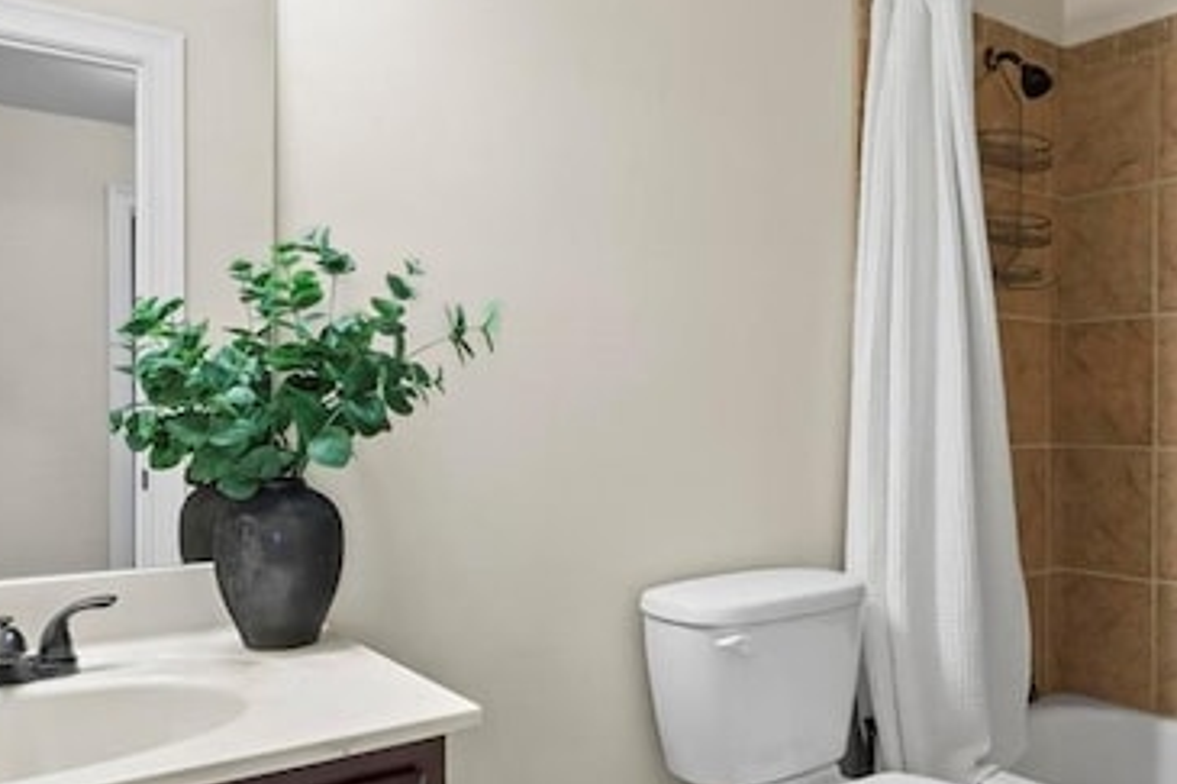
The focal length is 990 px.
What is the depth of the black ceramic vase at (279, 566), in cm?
131.5
